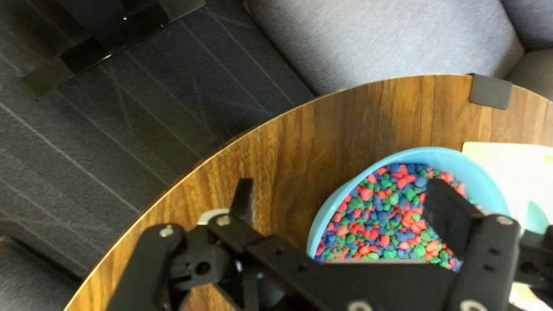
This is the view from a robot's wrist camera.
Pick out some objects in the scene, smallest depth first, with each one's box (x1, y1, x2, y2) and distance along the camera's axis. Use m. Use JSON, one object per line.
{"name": "light blue bowl", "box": [307, 147, 511, 258], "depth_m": 0.233}
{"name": "white paper sheet", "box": [462, 142, 553, 228], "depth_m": 0.317}
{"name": "black glossy stand", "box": [22, 0, 205, 98], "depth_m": 0.880}
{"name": "gray sofa", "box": [0, 237, 79, 311], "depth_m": 0.881}
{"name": "gray sofa", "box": [248, 0, 553, 99], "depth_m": 0.962}

